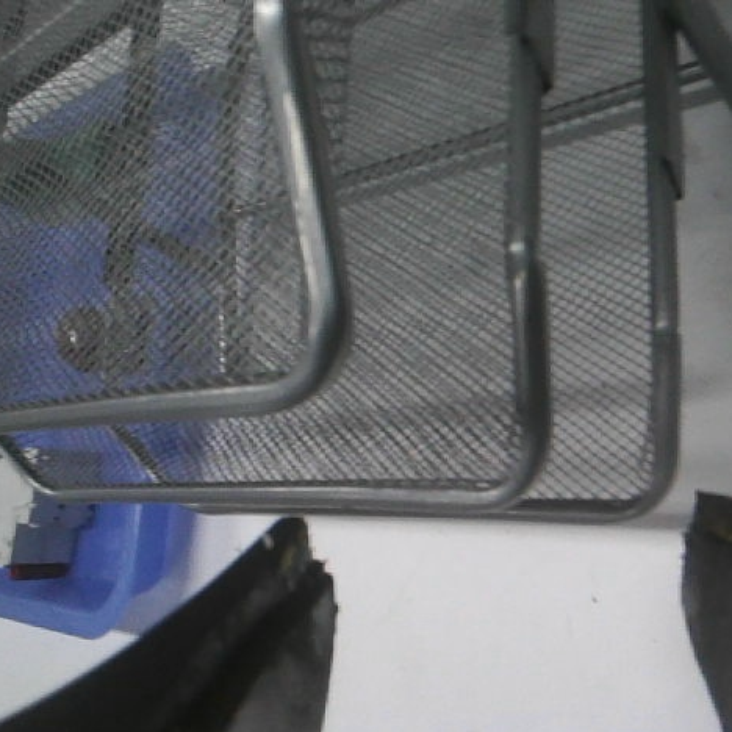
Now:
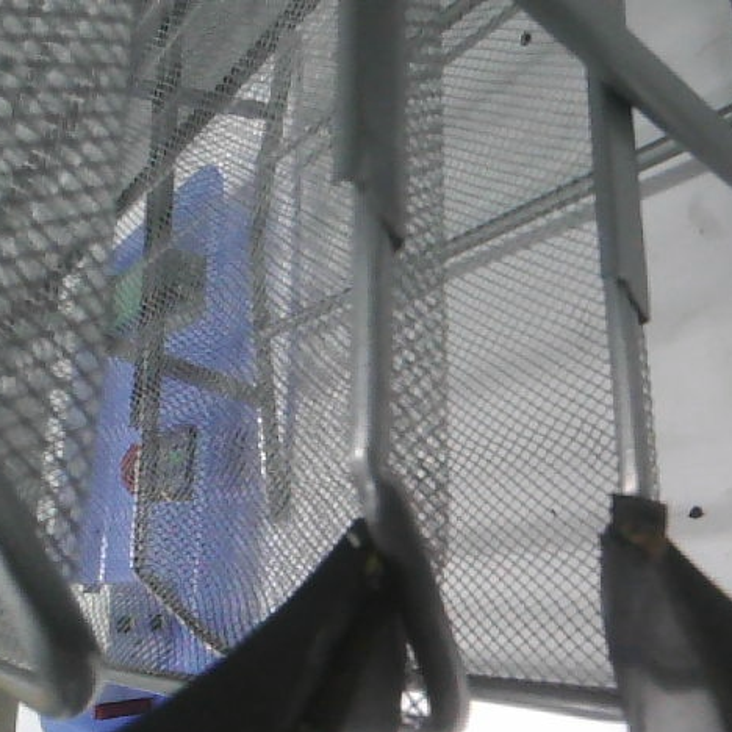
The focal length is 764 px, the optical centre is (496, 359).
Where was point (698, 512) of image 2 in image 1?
hidden
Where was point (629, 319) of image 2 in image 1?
[667, 195]
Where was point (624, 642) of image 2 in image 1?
on the gripper
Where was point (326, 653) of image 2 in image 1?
on the gripper
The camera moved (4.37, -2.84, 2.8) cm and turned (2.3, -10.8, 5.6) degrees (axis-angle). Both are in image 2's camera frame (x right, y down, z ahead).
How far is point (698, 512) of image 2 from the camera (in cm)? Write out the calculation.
Same point in image 1: hidden, so can't triangulate
Depth: about 19.2 cm
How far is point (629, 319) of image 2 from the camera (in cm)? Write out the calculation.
Same point in image 1: (667, 195)
Lens distortion: small
With the camera's turn undone = (667, 195) rotated by (-2.3, 10.8, -5.6) degrees = (808, 194)
Disparity in x = 808 - 629 = 179 px
Pixels from centre = 808 - 496 = 312 px
Depth = (focal length * move right - pixels from centre * move ahead) / disparity = (764 * 4.37 - 312 * 2.8) / 179 = (3338.68 - 873.6) / 179 = 2465.08 / 179 = 13.8 cm
